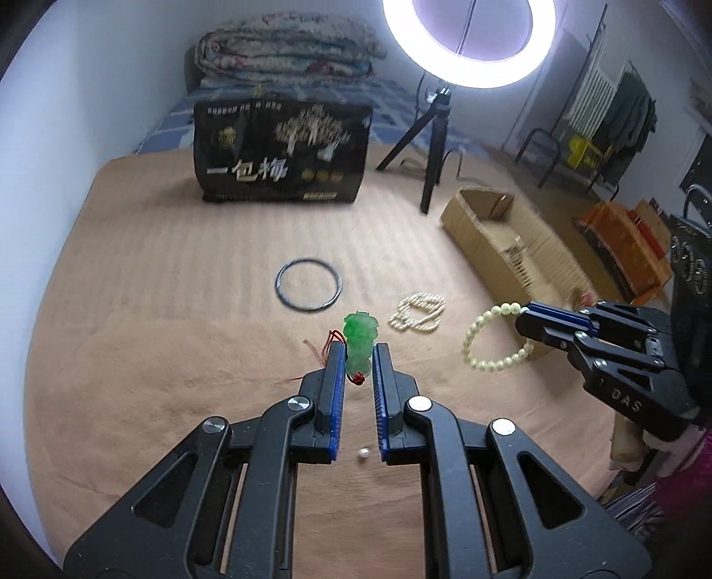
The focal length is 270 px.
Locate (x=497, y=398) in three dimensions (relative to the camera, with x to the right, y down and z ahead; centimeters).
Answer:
(15.4, 12.8, 25.1)

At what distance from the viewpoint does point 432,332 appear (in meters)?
0.289

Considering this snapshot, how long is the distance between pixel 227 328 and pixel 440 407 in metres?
0.225

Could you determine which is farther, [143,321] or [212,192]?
[212,192]

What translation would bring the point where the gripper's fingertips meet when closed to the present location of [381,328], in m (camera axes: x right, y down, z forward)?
(0.026, 0.015, 0.149)

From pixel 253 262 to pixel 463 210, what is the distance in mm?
279

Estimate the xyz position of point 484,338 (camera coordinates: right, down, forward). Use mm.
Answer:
(152, 69, 296)

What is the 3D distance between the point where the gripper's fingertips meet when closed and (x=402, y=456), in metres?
0.067

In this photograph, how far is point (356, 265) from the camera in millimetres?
326

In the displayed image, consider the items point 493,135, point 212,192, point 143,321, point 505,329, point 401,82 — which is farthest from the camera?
point 493,135

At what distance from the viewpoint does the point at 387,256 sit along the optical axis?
1.131 ft

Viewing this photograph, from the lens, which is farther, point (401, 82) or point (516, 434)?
point (401, 82)

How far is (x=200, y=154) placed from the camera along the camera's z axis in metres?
0.290

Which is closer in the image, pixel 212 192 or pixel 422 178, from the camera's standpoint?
pixel 212 192

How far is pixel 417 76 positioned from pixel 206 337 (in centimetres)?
177.8

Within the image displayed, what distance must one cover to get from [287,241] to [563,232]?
1.603 metres

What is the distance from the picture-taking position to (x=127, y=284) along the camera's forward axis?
0.776ft

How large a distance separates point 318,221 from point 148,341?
25.8 centimetres

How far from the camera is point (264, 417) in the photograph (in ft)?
0.228

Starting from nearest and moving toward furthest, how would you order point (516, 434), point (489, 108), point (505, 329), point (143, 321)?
point (516, 434) → point (143, 321) → point (505, 329) → point (489, 108)

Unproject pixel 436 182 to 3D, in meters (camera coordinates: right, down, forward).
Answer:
(0.158, -0.193, 0.500)

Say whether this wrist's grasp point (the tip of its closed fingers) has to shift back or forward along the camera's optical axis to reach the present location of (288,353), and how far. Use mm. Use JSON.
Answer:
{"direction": "forward", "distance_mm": 113}

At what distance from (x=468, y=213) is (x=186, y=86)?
1.101 metres

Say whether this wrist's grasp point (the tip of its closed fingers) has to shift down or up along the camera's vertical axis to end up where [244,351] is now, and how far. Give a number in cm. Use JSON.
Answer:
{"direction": "down", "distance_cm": 3.1}

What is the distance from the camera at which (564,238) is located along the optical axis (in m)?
1.208

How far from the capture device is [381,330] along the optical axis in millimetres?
278

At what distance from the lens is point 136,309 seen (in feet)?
0.736
